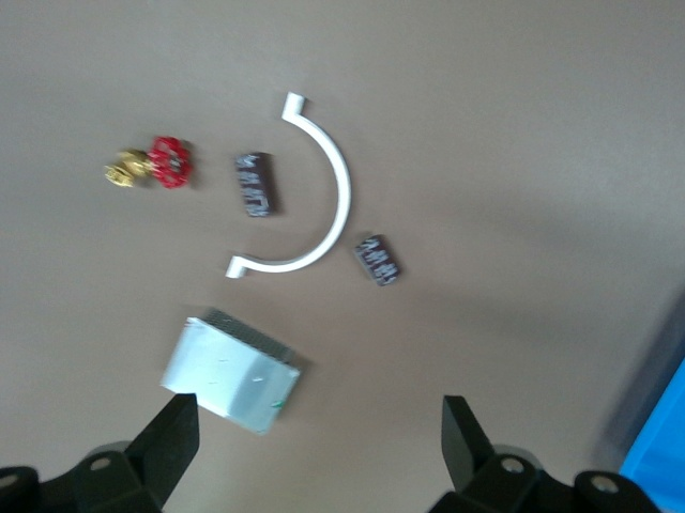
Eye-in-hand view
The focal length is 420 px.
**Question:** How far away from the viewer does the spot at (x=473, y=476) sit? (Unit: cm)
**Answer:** 11.0 cm

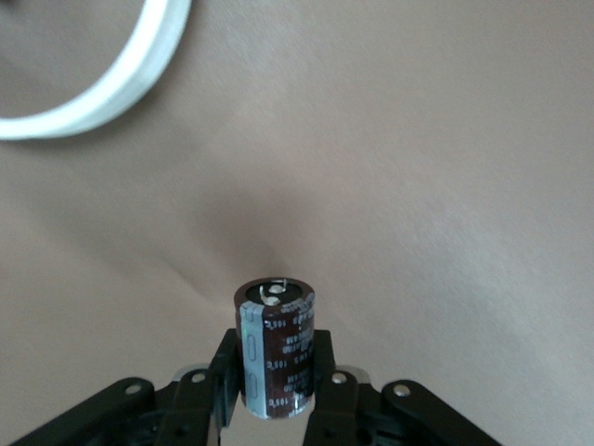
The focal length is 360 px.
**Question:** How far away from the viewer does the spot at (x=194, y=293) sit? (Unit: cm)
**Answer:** 19.4 cm

